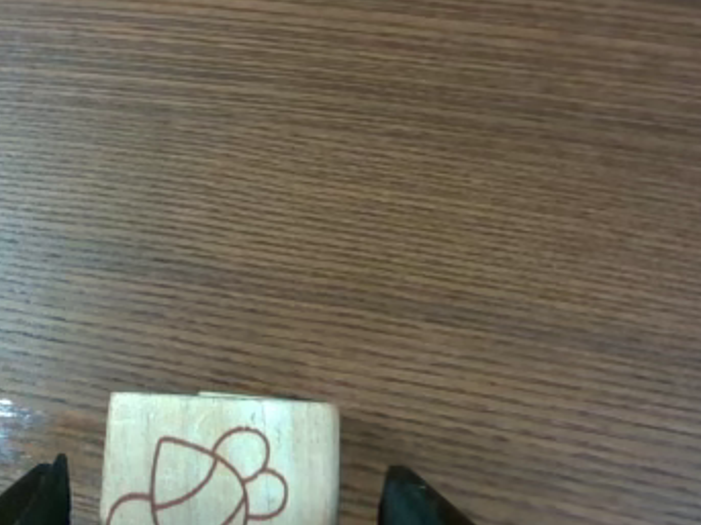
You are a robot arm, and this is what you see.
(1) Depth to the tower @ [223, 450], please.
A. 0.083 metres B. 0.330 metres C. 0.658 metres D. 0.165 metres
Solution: A. 0.083 metres
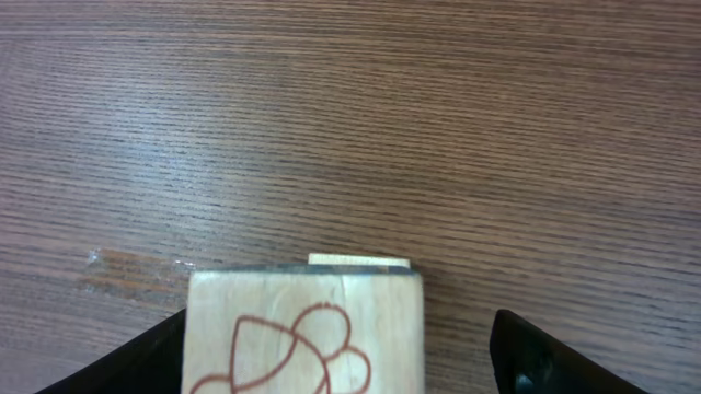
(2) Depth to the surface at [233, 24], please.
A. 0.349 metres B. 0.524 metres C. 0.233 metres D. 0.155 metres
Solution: D. 0.155 metres
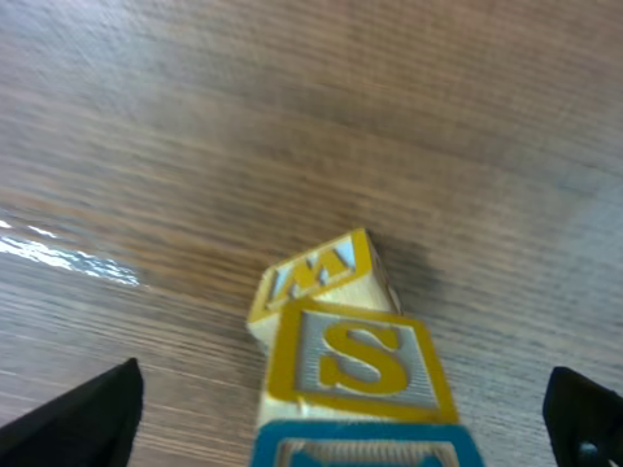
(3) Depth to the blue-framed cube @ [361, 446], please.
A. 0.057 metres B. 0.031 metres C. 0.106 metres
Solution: A. 0.057 metres
